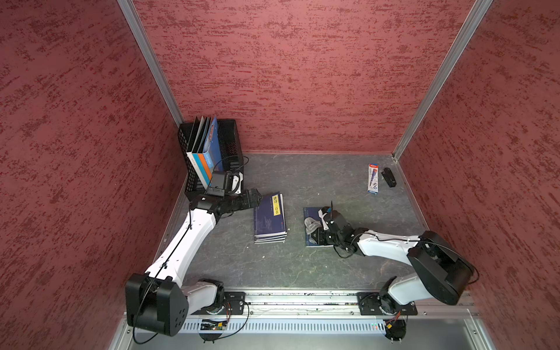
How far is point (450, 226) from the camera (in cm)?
86.8
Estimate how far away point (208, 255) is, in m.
0.868
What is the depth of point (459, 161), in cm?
83.0
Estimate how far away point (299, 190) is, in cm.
107.4
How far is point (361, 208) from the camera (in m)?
1.010
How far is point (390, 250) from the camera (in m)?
0.544
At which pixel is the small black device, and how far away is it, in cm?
(387, 174), 109.7 cm
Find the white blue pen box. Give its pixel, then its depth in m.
(372, 168), 1.156 m
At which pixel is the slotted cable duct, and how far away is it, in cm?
(310, 325), 71.8 cm
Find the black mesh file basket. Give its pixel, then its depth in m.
(233, 153), 1.158 m
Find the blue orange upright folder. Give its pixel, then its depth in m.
(213, 150), 0.836 m
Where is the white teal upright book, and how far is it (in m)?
(195, 154), 0.802 m
